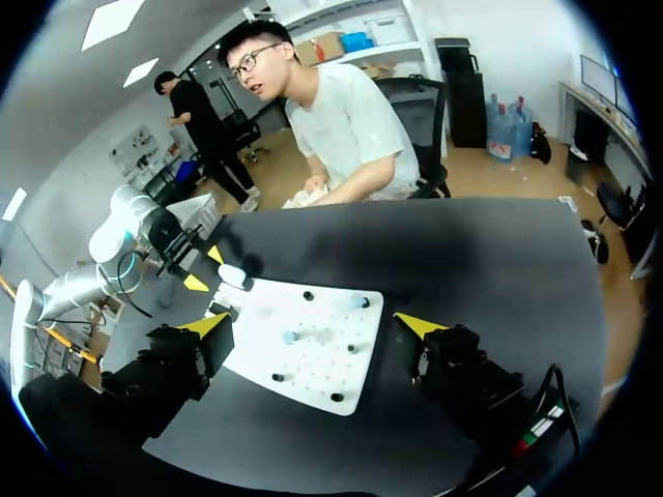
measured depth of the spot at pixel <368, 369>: 0.214 meters
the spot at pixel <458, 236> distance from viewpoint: 0.277 meters
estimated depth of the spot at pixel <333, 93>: 0.463 meters
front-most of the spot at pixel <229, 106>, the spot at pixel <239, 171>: the spot at pixel <239, 171>
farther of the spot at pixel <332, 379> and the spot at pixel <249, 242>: the spot at pixel <249, 242>
